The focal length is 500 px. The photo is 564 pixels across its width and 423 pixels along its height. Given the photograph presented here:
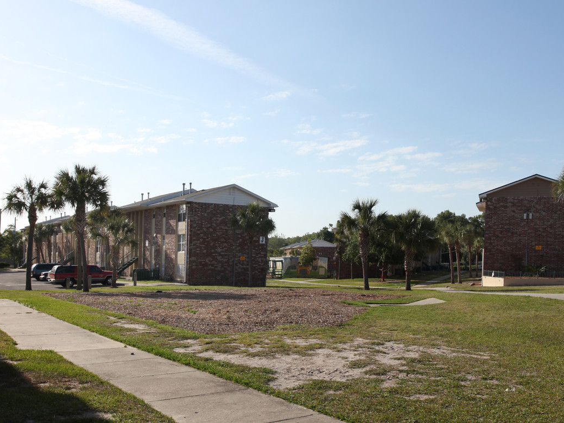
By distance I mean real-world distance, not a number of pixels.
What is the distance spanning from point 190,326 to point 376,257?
134 ft

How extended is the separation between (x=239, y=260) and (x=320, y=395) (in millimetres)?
36969

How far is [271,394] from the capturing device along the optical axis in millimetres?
6366

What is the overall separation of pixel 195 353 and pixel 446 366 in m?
4.29

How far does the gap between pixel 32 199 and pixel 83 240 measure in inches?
134

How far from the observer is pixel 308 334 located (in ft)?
37.3

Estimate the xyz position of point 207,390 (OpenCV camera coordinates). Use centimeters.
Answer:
(-96, 232, 654)

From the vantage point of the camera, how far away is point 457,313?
15387 mm

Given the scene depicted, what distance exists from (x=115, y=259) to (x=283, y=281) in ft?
57.5

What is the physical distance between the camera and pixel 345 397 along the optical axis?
618 centimetres

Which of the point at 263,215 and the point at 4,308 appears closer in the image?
the point at 4,308

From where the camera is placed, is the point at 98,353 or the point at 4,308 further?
the point at 4,308

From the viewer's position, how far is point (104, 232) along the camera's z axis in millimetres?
54936

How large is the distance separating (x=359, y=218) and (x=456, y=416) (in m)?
26.5

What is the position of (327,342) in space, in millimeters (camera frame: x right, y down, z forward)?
(927, 2676, 10182)

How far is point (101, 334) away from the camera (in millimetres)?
11144

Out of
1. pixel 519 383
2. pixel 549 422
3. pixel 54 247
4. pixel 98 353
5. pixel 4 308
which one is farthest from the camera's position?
pixel 54 247

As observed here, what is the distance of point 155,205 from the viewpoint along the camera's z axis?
46344mm

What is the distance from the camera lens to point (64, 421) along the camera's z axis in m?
5.15

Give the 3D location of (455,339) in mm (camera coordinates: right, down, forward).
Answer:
(3744, 2745, 10647)

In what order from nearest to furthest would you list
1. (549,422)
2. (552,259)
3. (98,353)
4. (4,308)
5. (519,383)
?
(549,422)
(519,383)
(98,353)
(4,308)
(552,259)

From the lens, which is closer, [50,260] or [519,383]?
[519,383]

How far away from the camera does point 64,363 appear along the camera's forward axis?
7839mm
